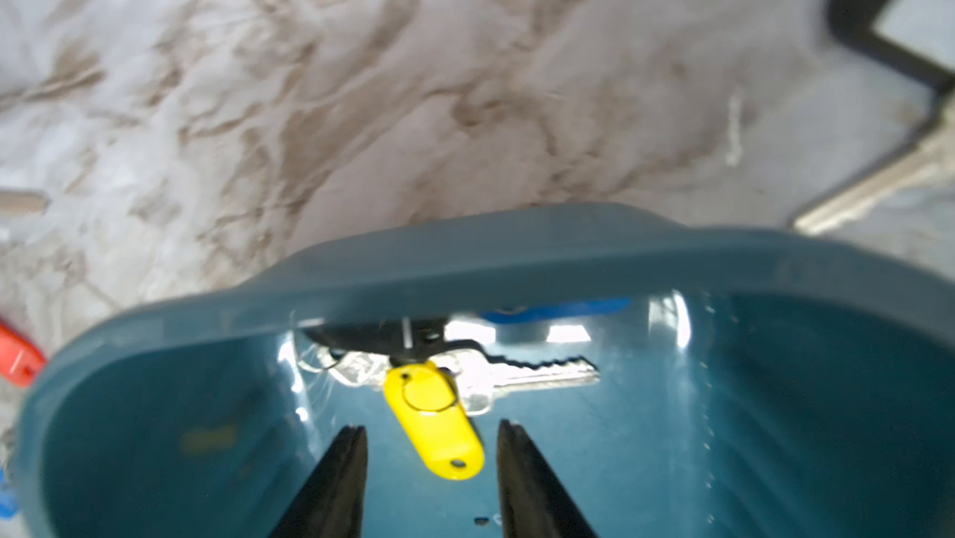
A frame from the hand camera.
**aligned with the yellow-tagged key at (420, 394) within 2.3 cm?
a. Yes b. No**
a. Yes

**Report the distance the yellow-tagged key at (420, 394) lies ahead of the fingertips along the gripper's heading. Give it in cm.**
2.3 cm

